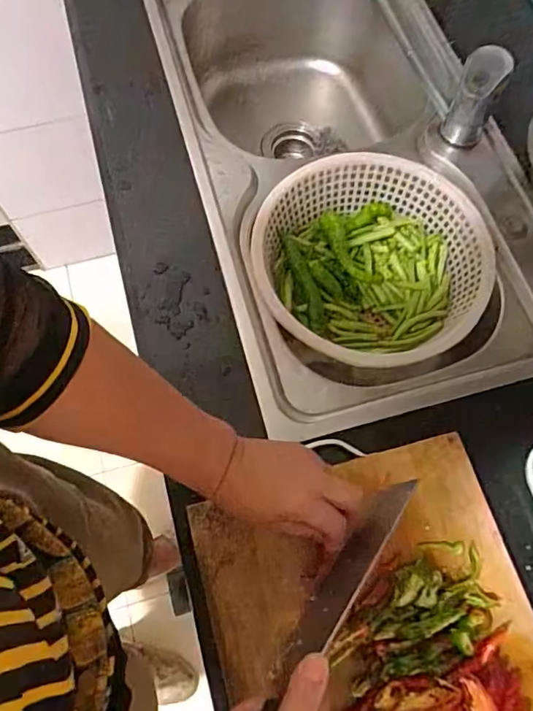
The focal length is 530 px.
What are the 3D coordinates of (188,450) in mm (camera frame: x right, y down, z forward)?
(-58, 71, 392)

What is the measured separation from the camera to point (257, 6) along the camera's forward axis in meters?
0.816

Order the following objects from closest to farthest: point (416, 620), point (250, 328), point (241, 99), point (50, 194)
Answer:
point (416, 620) < point (250, 328) < point (241, 99) < point (50, 194)

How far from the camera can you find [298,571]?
0.444 m

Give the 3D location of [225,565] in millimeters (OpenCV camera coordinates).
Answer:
(-36, 183, 459)

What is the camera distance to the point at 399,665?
416mm

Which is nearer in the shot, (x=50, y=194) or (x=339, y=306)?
(x=339, y=306)

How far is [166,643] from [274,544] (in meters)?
0.803

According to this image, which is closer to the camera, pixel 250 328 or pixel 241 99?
pixel 250 328

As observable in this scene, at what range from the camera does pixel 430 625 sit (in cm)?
41.6

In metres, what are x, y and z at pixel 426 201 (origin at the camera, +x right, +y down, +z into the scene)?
(0.197, -0.190, 0.649)

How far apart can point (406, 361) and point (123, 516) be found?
1.478 feet

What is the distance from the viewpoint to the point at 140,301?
57.4 centimetres

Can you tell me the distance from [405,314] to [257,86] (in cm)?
53.4

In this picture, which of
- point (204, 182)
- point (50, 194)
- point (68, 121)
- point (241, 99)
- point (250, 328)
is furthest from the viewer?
point (50, 194)

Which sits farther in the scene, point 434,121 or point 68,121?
point 68,121

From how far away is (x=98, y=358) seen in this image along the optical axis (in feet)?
1.130

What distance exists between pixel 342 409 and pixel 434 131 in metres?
0.410

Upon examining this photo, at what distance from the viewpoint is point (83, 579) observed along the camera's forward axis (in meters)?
0.392

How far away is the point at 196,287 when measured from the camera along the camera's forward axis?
22.51 inches

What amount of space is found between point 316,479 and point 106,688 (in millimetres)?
209

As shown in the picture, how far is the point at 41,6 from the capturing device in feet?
2.762

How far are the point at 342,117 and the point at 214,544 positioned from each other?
2.536 feet
